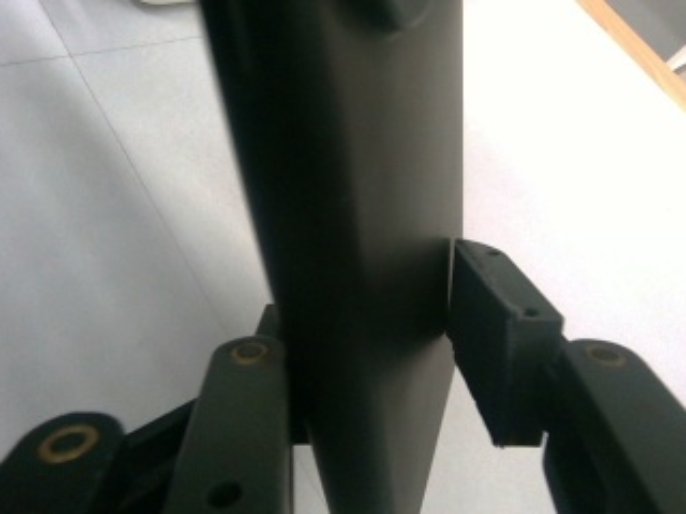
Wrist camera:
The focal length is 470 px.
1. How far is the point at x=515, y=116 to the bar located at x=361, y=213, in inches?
about 10.4 inches
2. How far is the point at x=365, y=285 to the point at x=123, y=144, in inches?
about 6.6 inches
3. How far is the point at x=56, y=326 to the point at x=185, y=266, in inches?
about 1.8 inches
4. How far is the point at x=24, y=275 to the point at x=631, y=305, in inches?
about 10.9 inches
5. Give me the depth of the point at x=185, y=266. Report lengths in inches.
about 7.0 inches
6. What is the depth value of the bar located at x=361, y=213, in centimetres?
about 6.1 centimetres
